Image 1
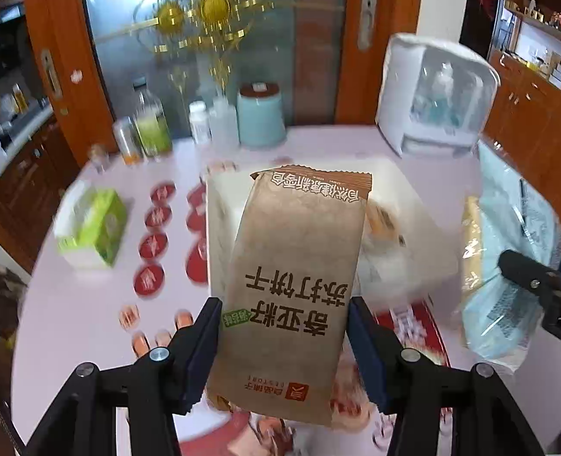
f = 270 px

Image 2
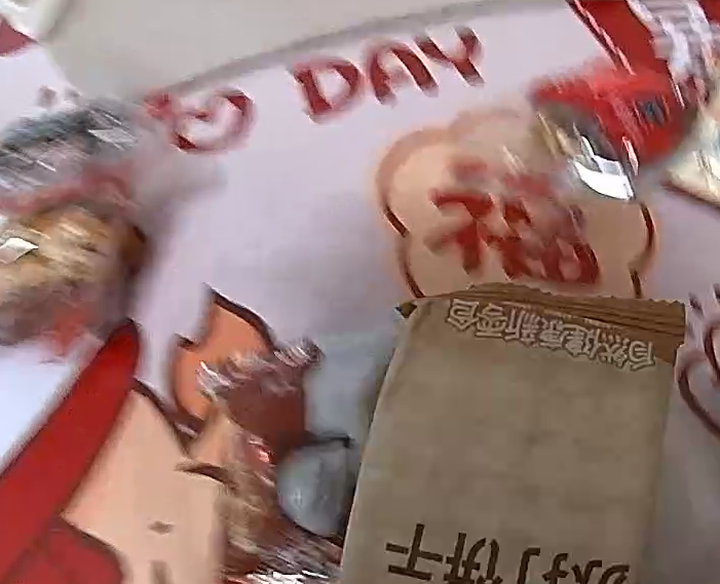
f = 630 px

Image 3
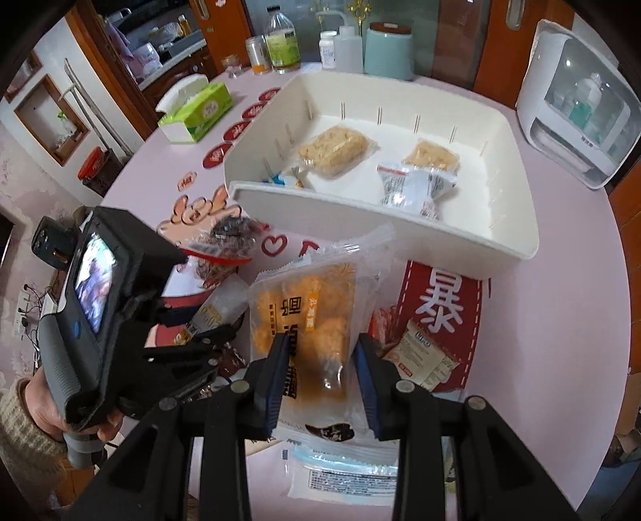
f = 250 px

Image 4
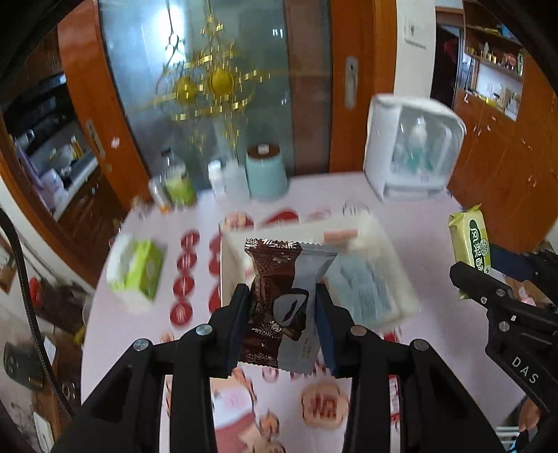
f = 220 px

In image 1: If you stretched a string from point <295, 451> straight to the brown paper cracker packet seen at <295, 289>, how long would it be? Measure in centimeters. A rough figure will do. roughly 26cm
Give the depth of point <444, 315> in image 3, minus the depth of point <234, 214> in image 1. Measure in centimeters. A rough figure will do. -23cm
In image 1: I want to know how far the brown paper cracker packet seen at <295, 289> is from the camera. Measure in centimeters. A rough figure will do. roughly 11cm
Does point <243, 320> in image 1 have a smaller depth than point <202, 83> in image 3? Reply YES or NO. YES
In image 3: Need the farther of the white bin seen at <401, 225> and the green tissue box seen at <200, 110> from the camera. the green tissue box
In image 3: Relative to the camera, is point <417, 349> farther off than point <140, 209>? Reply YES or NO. NO
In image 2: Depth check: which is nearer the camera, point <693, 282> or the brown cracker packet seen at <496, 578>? the brown cracker packet seen at <496, 578>
